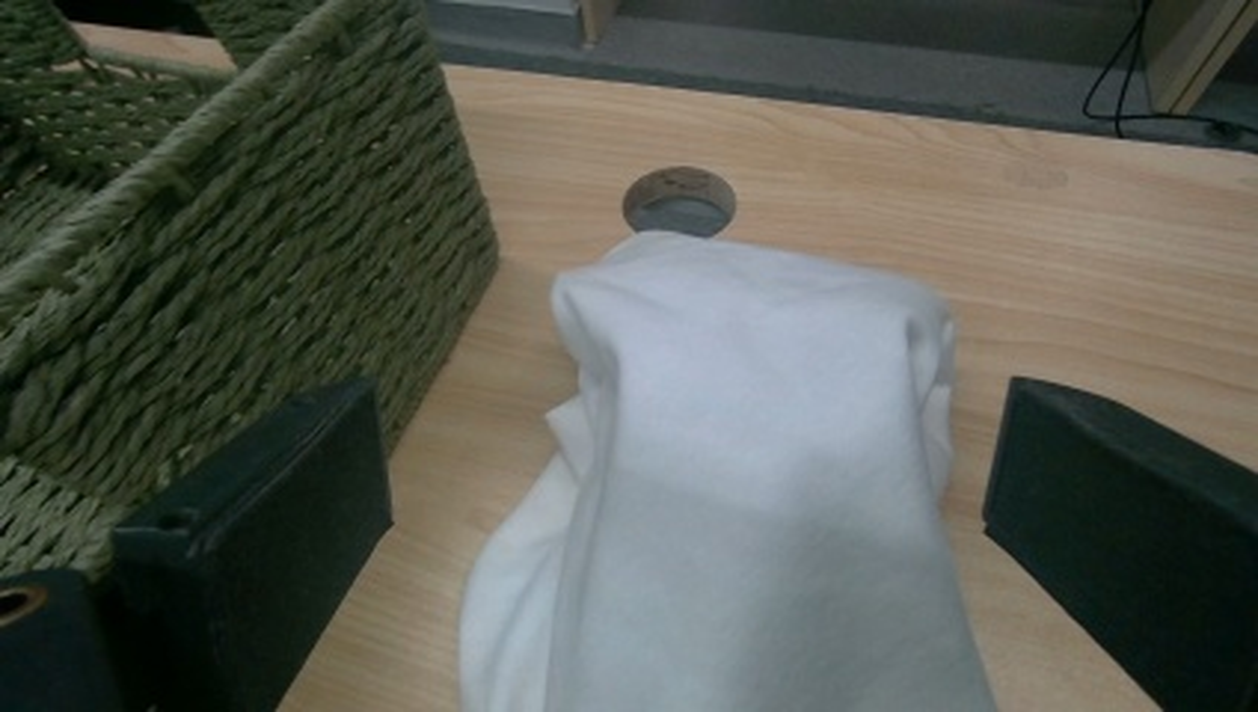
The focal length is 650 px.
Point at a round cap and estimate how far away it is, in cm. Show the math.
Location: (680, 197)
Endpoints: (624, 201), (734, 201)
Apparent span = 734 - 624 = 110 px
Physical span ≈ 5.0 cm
Depth = focal length * physical span / apparent span = 650 * 5.0 / 110 = 29.5 cm
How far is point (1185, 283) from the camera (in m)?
0.24
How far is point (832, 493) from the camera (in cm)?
12.3
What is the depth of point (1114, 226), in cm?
25.8
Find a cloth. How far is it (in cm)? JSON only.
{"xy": [743, 490], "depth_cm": 12.5}
